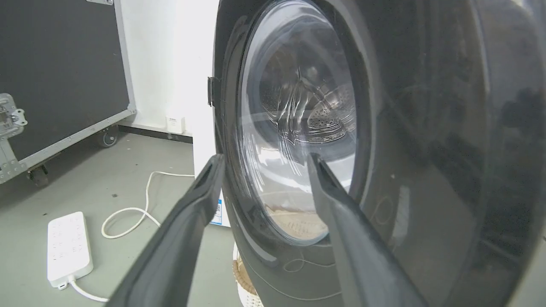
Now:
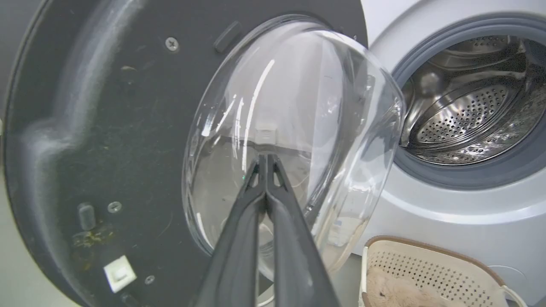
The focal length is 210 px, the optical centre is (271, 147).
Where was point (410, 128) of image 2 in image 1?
[300, 115]
